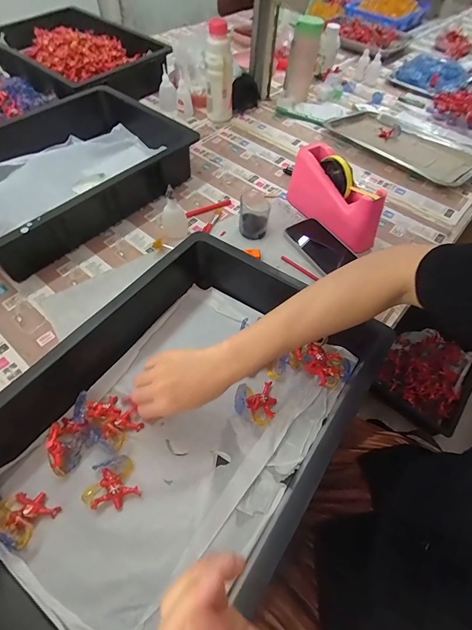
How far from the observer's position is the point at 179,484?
0.372 metres

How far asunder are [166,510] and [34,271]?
1.429 ft

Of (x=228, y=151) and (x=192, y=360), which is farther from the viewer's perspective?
(x=228, y=151)

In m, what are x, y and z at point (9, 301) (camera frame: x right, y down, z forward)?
(-0.359, -0.022, 0.530)

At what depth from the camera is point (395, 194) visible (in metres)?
0.703

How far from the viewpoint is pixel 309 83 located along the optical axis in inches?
41.80

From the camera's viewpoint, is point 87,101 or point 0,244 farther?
point 87,101

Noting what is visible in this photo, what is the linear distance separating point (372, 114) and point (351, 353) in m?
0.811

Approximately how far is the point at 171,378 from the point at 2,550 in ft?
0.766

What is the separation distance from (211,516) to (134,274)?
376mm

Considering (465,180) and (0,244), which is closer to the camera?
(0,244)

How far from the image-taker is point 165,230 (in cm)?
62.3

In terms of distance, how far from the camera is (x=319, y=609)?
1.291 feet

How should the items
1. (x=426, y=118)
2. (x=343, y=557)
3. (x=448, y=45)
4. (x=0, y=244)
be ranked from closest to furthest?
(x=343, y=557), (x=0, y=244), (x=426, y=118), (x=448, y=45)

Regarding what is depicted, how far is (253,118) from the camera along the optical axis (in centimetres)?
87.8

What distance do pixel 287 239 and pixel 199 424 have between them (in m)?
0.370

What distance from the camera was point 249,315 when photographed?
0.512 metres

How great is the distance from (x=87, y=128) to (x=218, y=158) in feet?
1.118

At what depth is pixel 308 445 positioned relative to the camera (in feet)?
1.296

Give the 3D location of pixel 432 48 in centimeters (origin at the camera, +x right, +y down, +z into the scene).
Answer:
(69.3, -94.1, 118.0)

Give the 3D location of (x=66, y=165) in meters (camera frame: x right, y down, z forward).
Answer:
(-0.363, -0.322, 0.719)

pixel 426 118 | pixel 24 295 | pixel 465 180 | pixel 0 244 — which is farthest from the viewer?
pixel 426 118

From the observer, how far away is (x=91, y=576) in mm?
323
